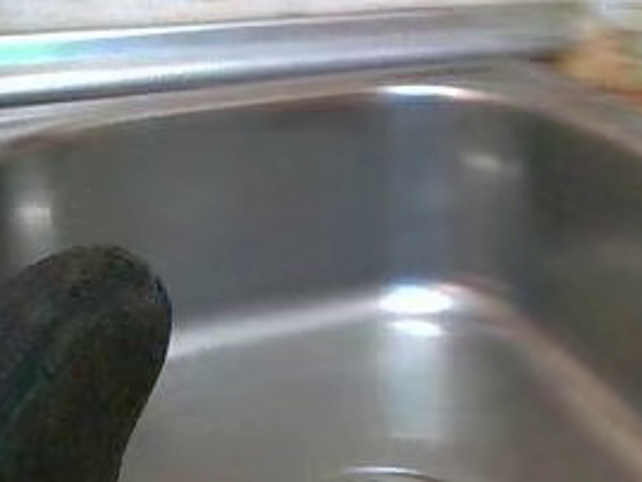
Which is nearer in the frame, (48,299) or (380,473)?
(48,299)

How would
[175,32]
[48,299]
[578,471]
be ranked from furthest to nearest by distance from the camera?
[175,32]
[578,471]
[48,299]

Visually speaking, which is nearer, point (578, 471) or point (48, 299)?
point (48, 299)

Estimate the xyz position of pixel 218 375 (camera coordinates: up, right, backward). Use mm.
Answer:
(-78, -58, -565)

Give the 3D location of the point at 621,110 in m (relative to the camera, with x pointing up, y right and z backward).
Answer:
(0.074, 0.173, -0.544)

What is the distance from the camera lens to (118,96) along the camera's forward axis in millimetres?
569

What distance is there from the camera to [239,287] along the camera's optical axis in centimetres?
57.8

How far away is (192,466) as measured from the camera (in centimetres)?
51.2

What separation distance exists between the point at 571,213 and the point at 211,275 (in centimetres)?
21.1

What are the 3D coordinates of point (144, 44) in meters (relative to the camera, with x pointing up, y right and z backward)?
(0.118, -0.105, -0.588)

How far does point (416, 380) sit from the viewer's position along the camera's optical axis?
22.47 inches

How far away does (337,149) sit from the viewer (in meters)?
0.57

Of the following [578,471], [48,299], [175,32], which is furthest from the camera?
[175,32]

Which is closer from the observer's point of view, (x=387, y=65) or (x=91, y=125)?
(x=91, y=125)

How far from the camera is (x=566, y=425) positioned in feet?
1.75

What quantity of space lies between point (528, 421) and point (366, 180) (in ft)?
0.56

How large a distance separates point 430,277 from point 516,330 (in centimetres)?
6.3

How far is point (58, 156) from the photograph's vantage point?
506mm

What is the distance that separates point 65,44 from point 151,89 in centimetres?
5.7

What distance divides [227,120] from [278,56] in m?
0.08

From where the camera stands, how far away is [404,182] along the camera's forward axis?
1.919 feet

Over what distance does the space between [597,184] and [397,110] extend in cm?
12.6

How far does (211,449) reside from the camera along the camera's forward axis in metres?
0.52
